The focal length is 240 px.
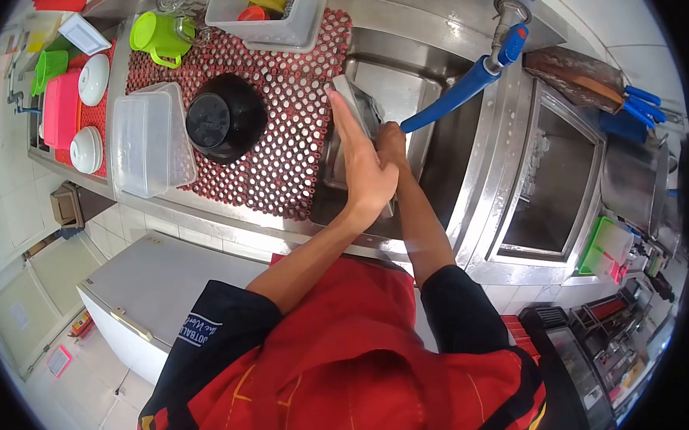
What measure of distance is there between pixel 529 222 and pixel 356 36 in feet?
2.704

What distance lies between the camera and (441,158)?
2.091 ft

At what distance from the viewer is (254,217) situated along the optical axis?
1.610 ft

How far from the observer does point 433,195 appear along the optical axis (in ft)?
2.226

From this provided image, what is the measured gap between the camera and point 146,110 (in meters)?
0.317

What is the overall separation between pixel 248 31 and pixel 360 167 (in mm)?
258

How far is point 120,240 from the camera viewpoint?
1552 mm

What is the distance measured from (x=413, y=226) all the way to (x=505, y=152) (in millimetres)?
265

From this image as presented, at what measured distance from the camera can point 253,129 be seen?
477mm

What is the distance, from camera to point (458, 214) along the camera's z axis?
476mm

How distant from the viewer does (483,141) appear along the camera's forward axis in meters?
0.412

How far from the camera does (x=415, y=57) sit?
47.5 centimetres

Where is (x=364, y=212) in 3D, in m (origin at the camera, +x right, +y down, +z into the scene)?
(0.024, -0.003, 0.294)

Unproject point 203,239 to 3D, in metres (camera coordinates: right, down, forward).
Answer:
(-0.972, 0.188, 1.454)

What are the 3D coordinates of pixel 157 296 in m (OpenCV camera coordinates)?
(-1.353, 0.636, 1.289)

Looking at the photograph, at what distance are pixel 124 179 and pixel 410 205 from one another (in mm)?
716

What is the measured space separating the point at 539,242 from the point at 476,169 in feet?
1.269
